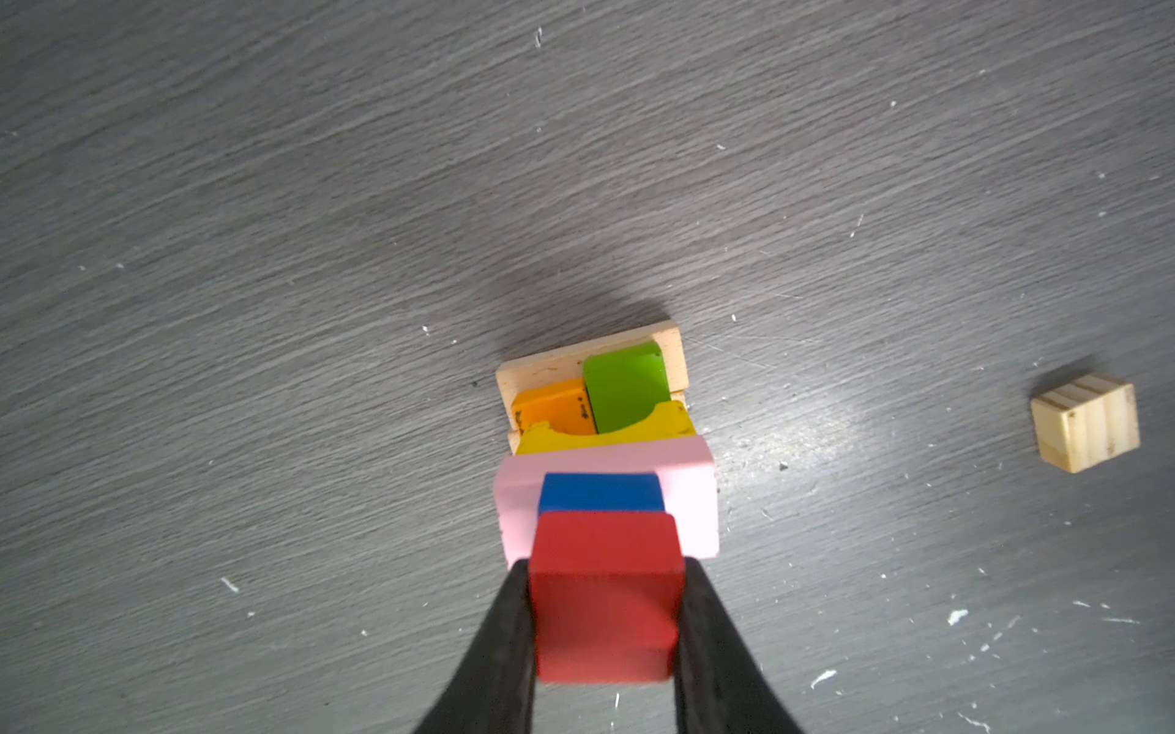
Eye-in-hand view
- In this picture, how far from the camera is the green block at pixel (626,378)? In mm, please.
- 149 mm.
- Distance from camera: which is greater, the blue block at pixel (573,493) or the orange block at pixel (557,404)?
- The orange block.
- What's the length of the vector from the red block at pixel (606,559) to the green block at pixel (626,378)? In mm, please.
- 76 mm.
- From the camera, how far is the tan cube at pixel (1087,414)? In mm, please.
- 171 mm.
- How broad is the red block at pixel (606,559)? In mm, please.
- 28 mm.
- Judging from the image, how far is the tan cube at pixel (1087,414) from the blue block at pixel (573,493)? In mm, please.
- 221 mm.
